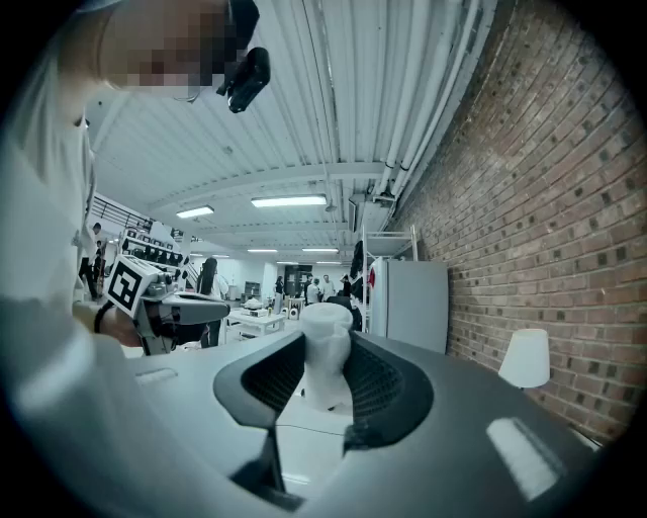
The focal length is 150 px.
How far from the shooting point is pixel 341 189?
2471 mm

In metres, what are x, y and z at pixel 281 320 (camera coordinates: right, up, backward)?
(-0.683, -0.967, -2.188)

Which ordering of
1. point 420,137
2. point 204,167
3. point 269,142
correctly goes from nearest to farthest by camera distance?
point 420,137
point 269,142
point 204,167

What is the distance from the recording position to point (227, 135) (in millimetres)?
1361

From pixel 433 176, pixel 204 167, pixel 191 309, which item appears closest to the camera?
pixel 191 309

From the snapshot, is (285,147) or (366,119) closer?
(366,119)

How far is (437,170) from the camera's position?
1.098m

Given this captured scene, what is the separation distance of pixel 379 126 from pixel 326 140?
1.976 ft

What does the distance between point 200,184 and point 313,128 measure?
233.3cm

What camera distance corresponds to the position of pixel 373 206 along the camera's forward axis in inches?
90.47

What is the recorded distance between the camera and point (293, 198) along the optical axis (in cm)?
210.3

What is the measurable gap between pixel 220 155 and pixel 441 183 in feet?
8.754

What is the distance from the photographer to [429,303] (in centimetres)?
95.6

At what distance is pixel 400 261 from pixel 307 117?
1.662m

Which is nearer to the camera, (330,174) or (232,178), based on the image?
(330,174)

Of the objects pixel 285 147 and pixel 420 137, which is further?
pixel 285 147

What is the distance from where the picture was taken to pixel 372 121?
4.018 feet

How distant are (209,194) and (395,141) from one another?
289.8 centimetres

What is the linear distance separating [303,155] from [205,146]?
53.76 inches

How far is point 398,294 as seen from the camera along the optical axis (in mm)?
1001

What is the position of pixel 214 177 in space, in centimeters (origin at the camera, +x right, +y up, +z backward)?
(-188.7, 135.2, -207.1)

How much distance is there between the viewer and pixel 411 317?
3.138 ft

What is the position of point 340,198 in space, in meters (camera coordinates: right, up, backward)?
(0.264, 1.096, -2.742)
